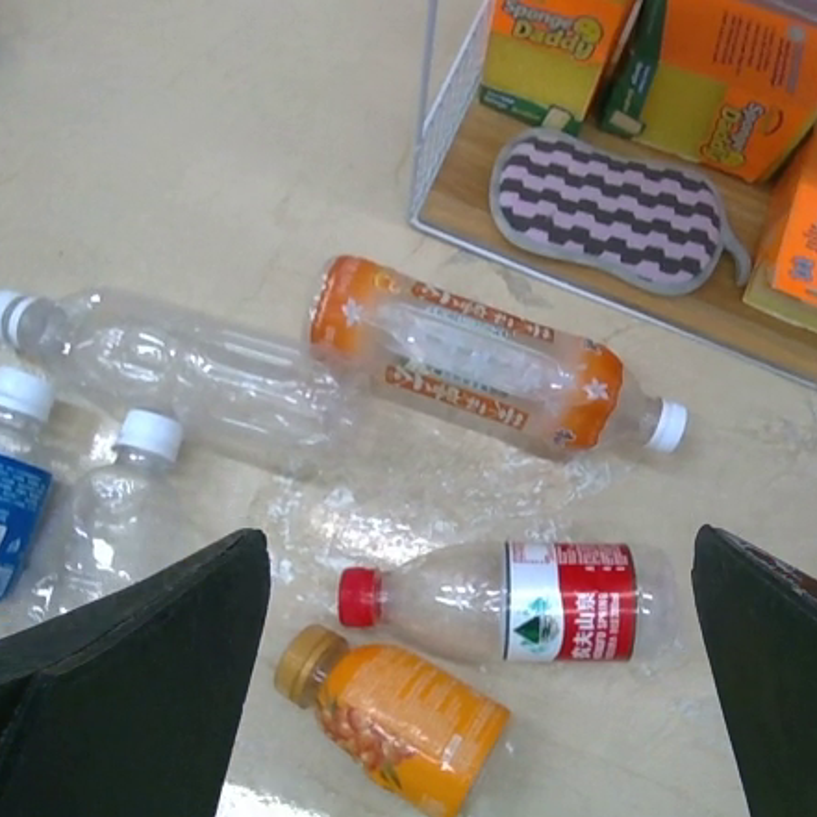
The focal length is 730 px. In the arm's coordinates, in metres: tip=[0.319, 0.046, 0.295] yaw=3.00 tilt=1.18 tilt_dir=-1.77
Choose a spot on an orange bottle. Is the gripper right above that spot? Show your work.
Orange bottle: at (421, 730)
Spot straight below the gripper: (421, 628)
Error right in the image ≈ -0.001 m
Error up in the image ≈ -0.050 m
Image right, in the arm's axes = (cos(yaw), sin(yaw)) = (cos(3.00), sin(3.00)) = (-0.990, 0.141)
Image up, in the arm's axes = (-sin(yaw), cos(yaw)) = (-0.141, -0.990)
Move = error right * image right + error up * image up = -0.001 * (-0.990, 0.141) + (-0.050) * (-0.141, -0.990) = (0.008, 0.049) m
Goal = tip + move = (0.319, 0.046) + (0.008, 0.049) = (0.327, 0.095) m
Distance to move = sqrt(0.008^2 + 0.049^2) = 0.050 m
Lined up (within 0.02 m)? 0.050 >= 0.02, so no
